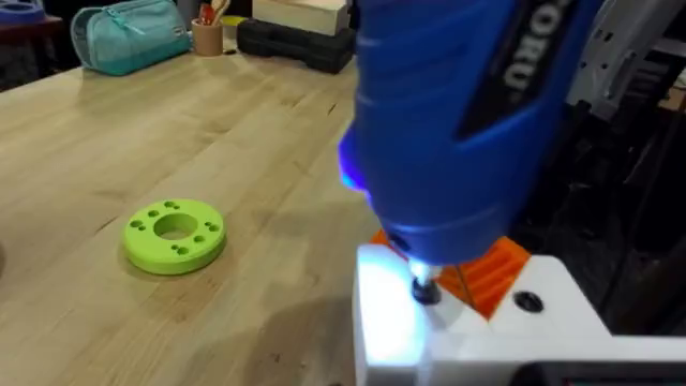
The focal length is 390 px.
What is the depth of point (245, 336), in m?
0.301
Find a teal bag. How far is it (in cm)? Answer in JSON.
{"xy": [130, 38], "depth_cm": 63.9}
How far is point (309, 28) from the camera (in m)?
0.812
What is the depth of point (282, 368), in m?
0.284
